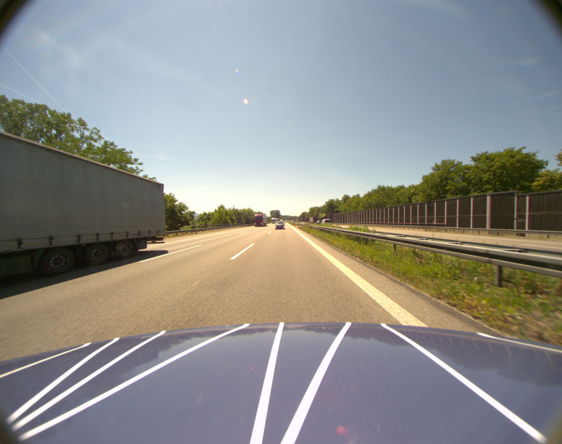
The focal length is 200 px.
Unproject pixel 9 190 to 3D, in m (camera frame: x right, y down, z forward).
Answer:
(-7.22, -0.90, 5.23)

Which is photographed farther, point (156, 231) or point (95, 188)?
point (156, 231)

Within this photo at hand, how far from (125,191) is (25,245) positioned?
4.14 meters

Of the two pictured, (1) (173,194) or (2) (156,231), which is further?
(1) (173,194)

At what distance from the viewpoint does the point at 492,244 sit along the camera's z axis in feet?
42.1

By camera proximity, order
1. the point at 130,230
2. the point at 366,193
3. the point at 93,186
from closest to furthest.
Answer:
the point at 93,186
the point at 130,230
the point at 366,193

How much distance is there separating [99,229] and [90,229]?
380 mm

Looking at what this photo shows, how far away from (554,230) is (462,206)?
8.93 m

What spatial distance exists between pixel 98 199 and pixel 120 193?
115 centimetres

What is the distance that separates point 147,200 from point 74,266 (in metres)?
4.66

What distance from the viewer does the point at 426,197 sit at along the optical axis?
32.8m

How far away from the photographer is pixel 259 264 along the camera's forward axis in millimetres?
7674

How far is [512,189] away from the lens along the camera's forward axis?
25345mm

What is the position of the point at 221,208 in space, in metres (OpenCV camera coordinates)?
(-20.21, -5.44, 66.11)

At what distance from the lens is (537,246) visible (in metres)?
12.1

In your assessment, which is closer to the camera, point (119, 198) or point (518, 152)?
point (119, 198)

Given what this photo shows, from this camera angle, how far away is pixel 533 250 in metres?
10.1

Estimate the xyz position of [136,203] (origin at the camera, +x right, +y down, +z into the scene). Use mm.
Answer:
(-7178, -1010, 9699)

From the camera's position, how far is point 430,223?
32244mm

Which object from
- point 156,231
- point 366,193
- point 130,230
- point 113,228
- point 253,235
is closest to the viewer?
point 113,228

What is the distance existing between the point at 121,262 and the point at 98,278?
2.96m

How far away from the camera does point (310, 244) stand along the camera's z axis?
43.4 ft

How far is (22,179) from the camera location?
5.50m
